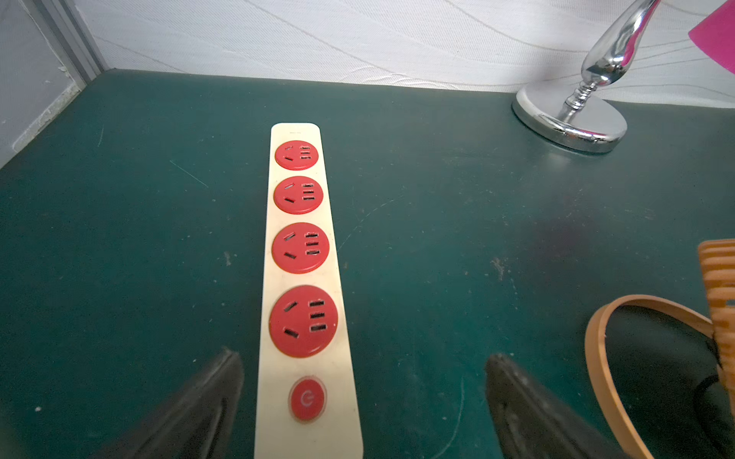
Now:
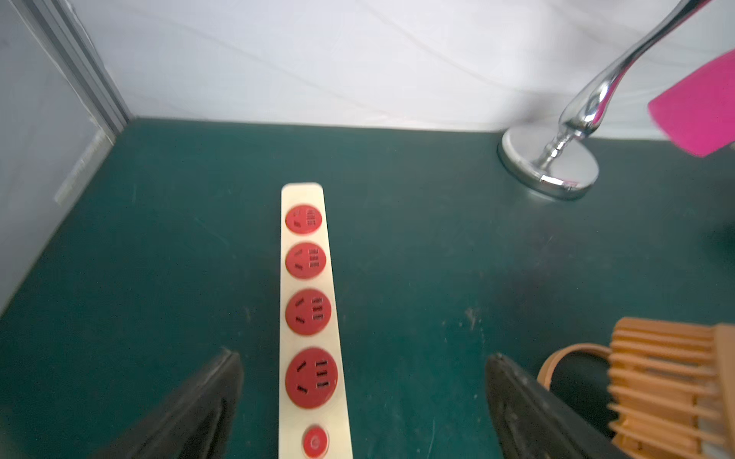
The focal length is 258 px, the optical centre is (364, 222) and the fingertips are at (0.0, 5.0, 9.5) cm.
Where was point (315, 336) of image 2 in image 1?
[309, 273]
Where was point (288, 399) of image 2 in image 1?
[272, 344]
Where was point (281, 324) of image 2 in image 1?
[266, 260]
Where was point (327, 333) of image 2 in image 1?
[324, 271]
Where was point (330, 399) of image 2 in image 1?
[329, 346]
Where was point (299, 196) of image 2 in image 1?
[291, 134]
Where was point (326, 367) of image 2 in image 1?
[323, 308]
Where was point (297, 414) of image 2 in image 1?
[284, 363]
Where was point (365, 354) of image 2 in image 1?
[372, 303]
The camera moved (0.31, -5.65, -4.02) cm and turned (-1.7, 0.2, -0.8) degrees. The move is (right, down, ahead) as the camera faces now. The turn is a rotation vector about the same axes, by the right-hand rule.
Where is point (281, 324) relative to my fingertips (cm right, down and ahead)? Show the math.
Same point in image 1: (266, 260)
Lens distortion: small
Without the rotation = (266, 260) rotated by (1.7, -0.2, 0.8) degrees = (265, 251)
Parallax in y = 251 - 324 = -73 px
Pixels from centre = 251 - 222 = 29 px
Depth = (focal length × move down - pixels from centre × move ahead) / parallax = (258 × (-5.65) - 29 × (-4.02)) / (-73) = (-1457.7 - (-116.58)) / (-73) = -1341.12 / (-73) = 18.4 cm
Right of the camera ≈ -5.9 cm
Down from the camera ≈ 6.8 cm
Offset = (right, down, depth) - fingertips = (-5.9, 6.8, 18.4) - (0.0, 5.0, 9.5) = (-5.9, 1.8, 8.9) cm
Is that point where the fingertips would close? no
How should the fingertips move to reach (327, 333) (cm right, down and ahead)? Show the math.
Same point in image 1: (324, 271)
Lens distortion: small
Without the rotation = (324, 271) rotated by (1.7, -0.2, 0.8) degrees = (323, 263)
Parallax in y = 263 - 333 = -70 px
Pixels from centre = 263 - 222 = 41 px
Depth = (focal length × move down - pixels from centre × move ahead) / parallax = (258 × (-5.65) - 41 × (-4.02)) / (-70) = (-1457.7 - (-164.82)) / (-70) = -1292.88 / (-70) = 18.5 cm
Right of the camera ≈ -2.7 cm
Down from the camera ≈ 7.5 cm
Offset = (right, down, depth) - fingertips = (-2.7, 7.5, 18.5) - (0.0, 5.0, 9.5) = (-2.7, 2.5, 9.0) cm
Is that point where the fingertips would close? no
